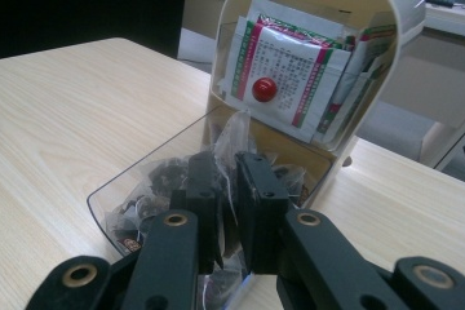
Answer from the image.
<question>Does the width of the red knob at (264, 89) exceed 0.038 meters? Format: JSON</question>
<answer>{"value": false}</answer>
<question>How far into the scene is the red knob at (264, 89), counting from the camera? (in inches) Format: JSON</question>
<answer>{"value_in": 7.7}</answer>
